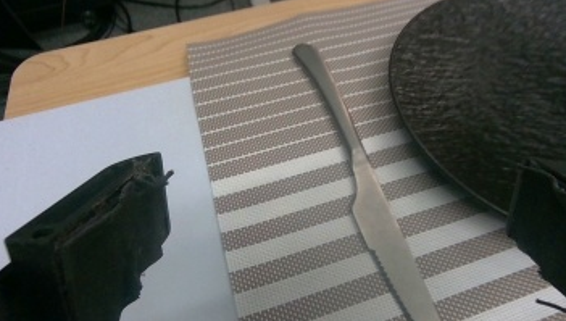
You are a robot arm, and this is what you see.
Q1. What's the range from the camera to the spot at (455, 76)? Roughly is fine. Say it as you would aloud.
A1. Twenty-three centimetres

Q2. What's the range from the camera to the spot at (416, 295)? Roughly is fine. Say it as you would aloud.
A2. Seventeen centimetres

Q3. What's the range from the camera to the spot at (328, 137)? Roughly is fine. Say it as you would aloud.
A3. Twenty-two centimetres

Q4. What's the range from the camera to the spot at (149, 123)? Roughly is fine. Say it as you would aloud.
A4. Twenty-four centimetres

Q5. What's the range from the camera to the spot at (479, 110)? Roughly is fine. Say it as you would aloud.
A5. Twenty-one centimetres

